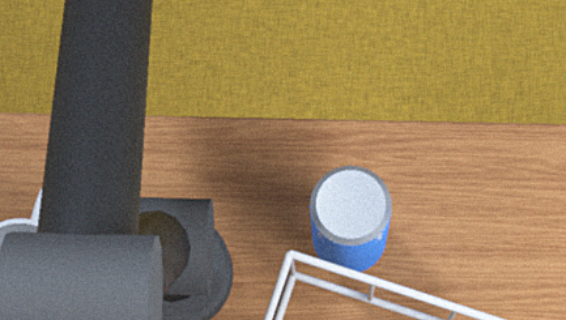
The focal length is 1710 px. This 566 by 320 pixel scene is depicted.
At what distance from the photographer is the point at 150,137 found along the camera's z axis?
4.127 ft

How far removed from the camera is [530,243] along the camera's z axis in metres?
1.23

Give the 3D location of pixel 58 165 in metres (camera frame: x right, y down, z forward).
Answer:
(-0.108, 0.003, 0.823)

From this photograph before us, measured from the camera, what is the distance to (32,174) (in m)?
1.25

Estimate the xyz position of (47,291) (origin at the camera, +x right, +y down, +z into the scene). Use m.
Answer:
(-0.104, 0.058, 0.756)

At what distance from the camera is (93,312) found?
2.476 ft

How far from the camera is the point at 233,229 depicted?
1.24 m

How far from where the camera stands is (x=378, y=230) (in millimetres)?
1105

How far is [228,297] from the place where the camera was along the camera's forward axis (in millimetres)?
1226

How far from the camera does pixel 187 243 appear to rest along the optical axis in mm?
1061

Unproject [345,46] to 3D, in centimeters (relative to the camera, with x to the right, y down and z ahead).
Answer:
(8.1, -14.7, 221.7)

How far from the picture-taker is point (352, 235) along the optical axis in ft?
3.62
